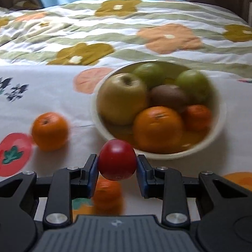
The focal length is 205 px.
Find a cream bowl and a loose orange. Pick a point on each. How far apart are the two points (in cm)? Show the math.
Cream bowl: at (219, 123), depth ≈ 25.5 cm
Loose orange: at (50, 131), depth ≈ 27.1 cm
Offset across the image ≈ 23.3 cm
Depth offset = 27.1 - 25.5 = 1.6 cm
Total distance = √(offset across the image² + depth offset²) = √(23.3² + 1.6²) = 23.4 cm
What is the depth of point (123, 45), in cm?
82.3
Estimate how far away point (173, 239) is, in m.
0.048
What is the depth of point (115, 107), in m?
0.276
